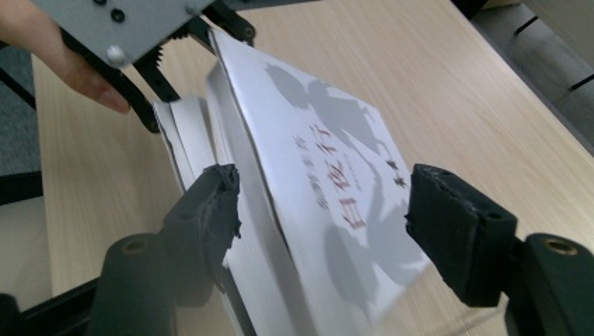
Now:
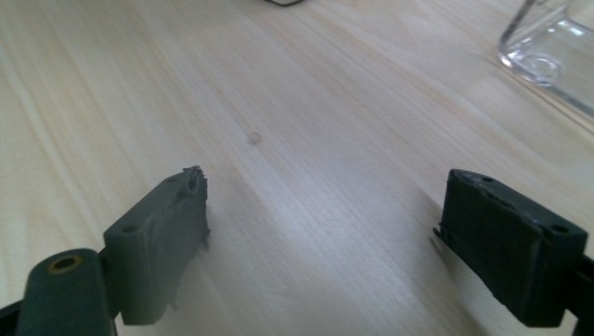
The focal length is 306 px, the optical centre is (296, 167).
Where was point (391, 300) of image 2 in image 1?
out of view
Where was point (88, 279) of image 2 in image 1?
on the gripper
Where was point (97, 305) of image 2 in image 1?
on the gripper
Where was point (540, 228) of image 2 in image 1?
on the gripper
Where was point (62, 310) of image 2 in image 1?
on the gripper
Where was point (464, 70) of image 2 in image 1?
out of view
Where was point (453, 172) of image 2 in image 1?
on the gripper
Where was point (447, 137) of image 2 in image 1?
out of view
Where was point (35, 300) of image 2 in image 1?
on the gripper
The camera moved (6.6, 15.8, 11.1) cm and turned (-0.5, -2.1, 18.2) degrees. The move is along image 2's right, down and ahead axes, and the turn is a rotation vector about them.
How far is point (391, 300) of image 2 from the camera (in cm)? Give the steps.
Same point in image 1: out of view, so can't triangulate
Depth by eye ≈ 9.2 cm
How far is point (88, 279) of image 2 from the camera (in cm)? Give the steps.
Same point in image 1: it moves with the camera, so can't triangulate
Depth by eye ≈ 5.3 cm
